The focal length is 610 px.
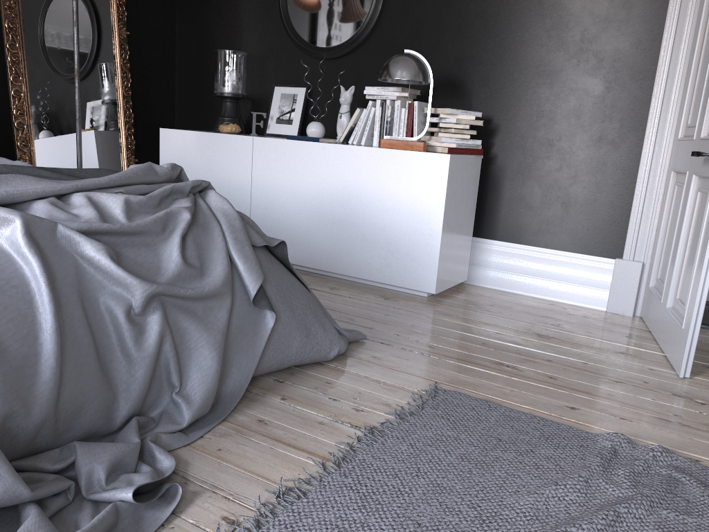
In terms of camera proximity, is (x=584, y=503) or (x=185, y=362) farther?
(x=185, y=362)

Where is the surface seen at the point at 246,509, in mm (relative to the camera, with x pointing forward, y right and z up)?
(1590, -279, -599)

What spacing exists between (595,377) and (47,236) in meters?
2.24

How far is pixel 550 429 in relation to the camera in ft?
7.08

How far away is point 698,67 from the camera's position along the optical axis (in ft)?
10.7

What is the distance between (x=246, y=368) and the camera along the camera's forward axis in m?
2.23

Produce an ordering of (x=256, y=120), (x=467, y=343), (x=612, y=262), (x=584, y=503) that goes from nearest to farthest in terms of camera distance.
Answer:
(x=584, y=503)
(x=467, y=343)
(x=612, y=262)
(x=256, y=120)

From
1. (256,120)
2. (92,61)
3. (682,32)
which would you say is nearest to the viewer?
(682,32)

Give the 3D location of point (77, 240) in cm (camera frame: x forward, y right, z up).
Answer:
(181, -82, 11)

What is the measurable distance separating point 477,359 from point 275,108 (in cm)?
292

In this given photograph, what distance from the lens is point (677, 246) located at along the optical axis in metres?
3.12

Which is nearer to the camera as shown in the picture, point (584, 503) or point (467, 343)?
point (584, 503)

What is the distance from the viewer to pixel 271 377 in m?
2.44

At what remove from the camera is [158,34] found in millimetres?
5185

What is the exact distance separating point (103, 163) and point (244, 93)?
1.22 m

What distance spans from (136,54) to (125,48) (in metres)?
0.23

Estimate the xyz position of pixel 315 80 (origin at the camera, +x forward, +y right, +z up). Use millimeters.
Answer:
(4697, -299, 1516)

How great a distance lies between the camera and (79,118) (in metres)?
3.96

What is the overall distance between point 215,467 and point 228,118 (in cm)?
363

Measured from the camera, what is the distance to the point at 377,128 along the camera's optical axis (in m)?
4.13

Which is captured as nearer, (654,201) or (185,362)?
(185,362)

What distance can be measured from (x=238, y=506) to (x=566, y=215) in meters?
3.01

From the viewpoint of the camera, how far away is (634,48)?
3.56m
